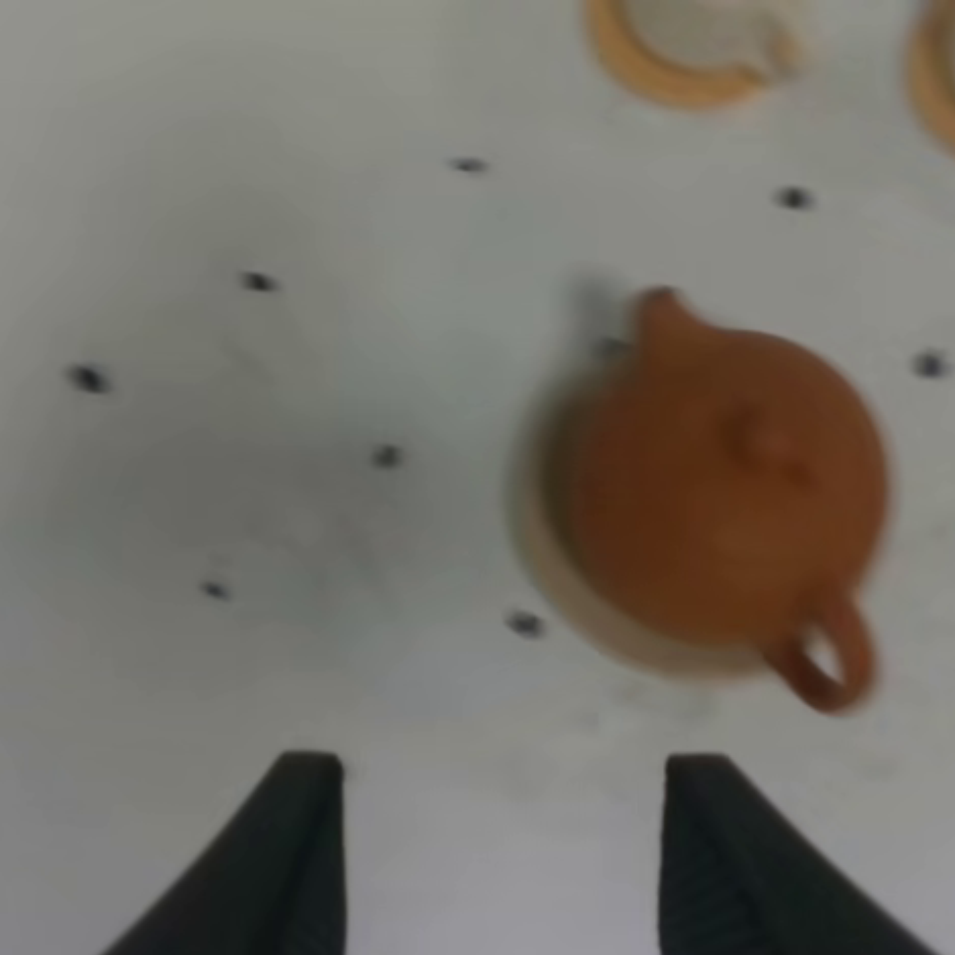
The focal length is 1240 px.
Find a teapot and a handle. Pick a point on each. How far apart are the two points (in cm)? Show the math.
Teapot: at (723, 489), depth ≈ 32.1 cm
Handle: at (827, 664), depth ≈ 35.5 cm
Gap across the image ≈ 6.2 cm
Depth gap = 35.5 - 32.1 = 3.4 cm
Total distance = √(gap across the image² + depth gap²) = √(6.2² + 3.4²) = 7.1 cm
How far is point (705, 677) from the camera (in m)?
0.360
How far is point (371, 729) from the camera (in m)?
0.358
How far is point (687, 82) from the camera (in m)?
0.416
